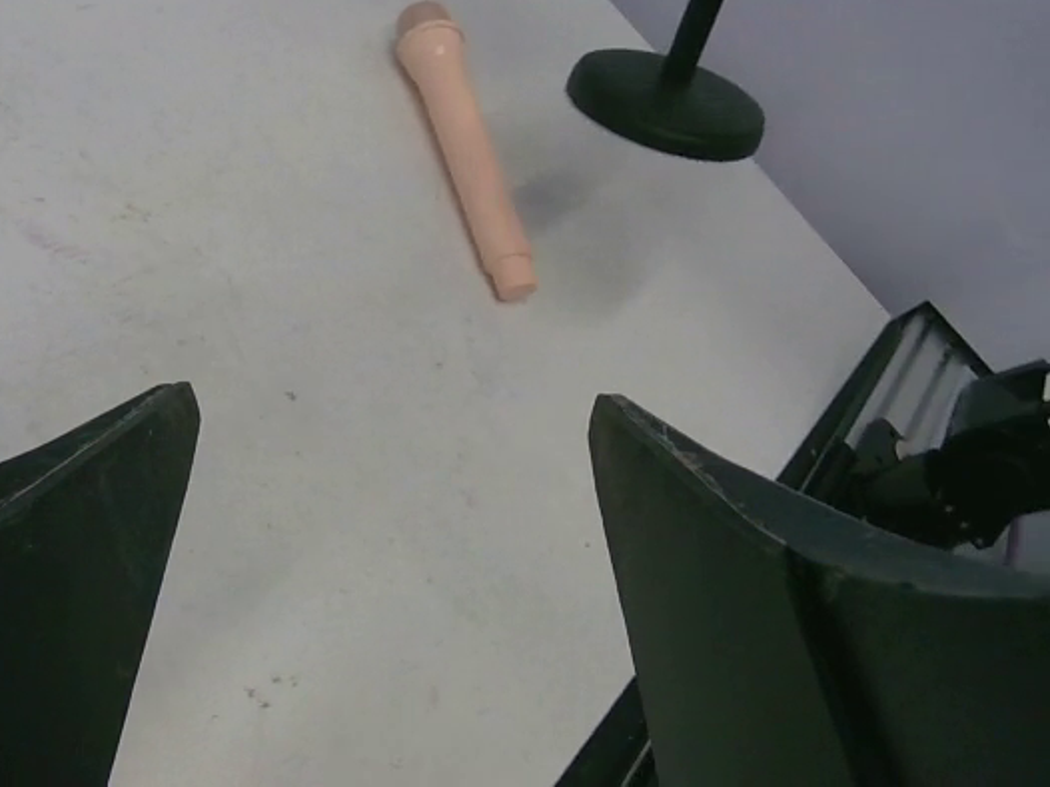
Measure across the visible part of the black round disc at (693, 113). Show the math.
Actual size ≈ 10.3 cm
Edges: (572, 76), (760, 134)
Size in the image = √((760 - 572)² + (134 - 76)²) = 197 px
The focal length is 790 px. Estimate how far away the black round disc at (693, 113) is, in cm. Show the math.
Depth = focal length × actual size / size in the image = 790 × 10.3 / 197 = 41.3 cm
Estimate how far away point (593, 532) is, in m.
0.44
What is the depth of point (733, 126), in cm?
40.2
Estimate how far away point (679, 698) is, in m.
0.10
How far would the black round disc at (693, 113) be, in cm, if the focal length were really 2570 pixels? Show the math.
Depth = focal length × actual size / size in the image = 2570 × 10.3 / 197 = 134.4 cm
